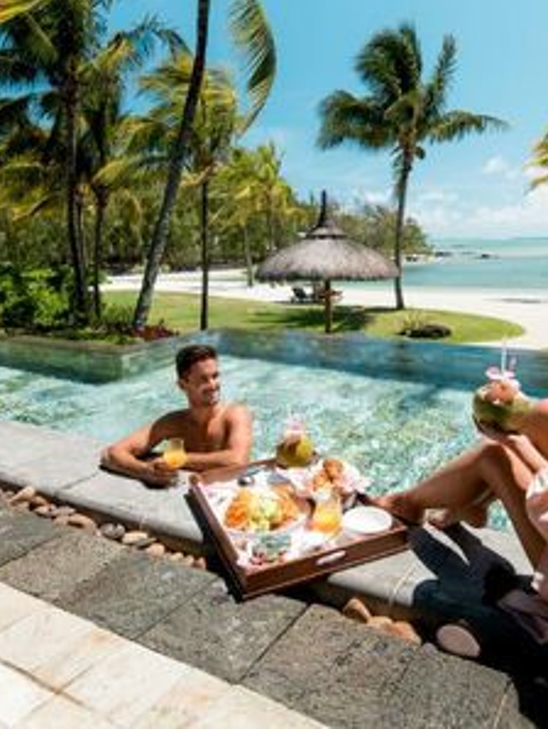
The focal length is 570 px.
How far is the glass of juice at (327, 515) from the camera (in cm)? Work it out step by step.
Edges: (328, 489), (328, 535)
Physical span ≈ 21.8 cm
Span in pixels = 535 − 489 = 46 px
Distance = focal length × physical span / span in pixels = 570 × 21.8 / 46 = 270.1 cm
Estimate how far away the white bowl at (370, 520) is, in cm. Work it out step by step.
Edges: (341, 520), (394, 520)
Physical span ≈ 25.8 cm
Span in pixels = 394 − 341 = 53 px
Distance = focal length × physical span / span in pixels = 570 × 25.8 / 53 = 277.5 cm
